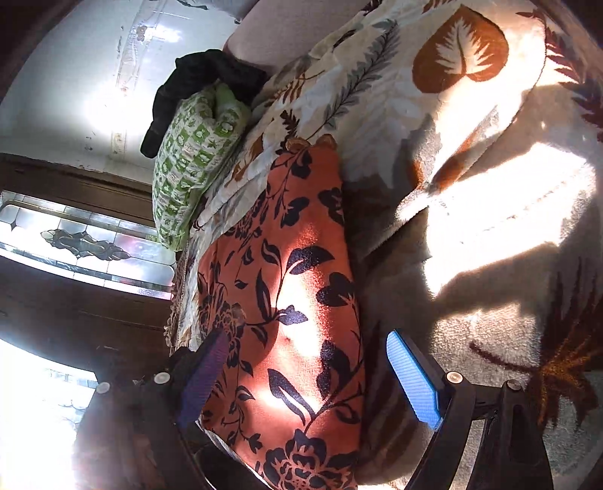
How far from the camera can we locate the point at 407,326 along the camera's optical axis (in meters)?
0.127

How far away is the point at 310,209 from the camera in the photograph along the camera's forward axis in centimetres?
15.1

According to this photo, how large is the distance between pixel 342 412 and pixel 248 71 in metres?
0.580

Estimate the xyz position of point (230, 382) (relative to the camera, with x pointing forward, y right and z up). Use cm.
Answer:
(19.4, -7.3, -11.3)

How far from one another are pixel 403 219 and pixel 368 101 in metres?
0.158

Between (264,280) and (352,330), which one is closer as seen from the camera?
(352,330)

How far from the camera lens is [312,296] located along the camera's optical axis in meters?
0.133

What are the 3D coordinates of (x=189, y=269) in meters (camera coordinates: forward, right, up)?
(0.634, -0.348, -0.014)

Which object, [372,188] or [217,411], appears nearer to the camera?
[372,188]

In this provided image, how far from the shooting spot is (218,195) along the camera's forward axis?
0.446 m

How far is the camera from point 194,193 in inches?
21.01

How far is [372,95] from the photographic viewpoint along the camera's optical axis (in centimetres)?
19.1

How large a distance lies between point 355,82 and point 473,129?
18.1cm

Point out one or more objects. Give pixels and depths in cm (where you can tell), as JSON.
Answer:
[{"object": "garment", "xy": [294, 286], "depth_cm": 14.4}, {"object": "window", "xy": [75, 241]}]

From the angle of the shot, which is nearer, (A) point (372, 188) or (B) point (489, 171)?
(B) point (489, 171)

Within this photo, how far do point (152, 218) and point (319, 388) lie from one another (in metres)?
1.256

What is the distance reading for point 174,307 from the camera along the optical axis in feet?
2.147

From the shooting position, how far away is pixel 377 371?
0.441 ft
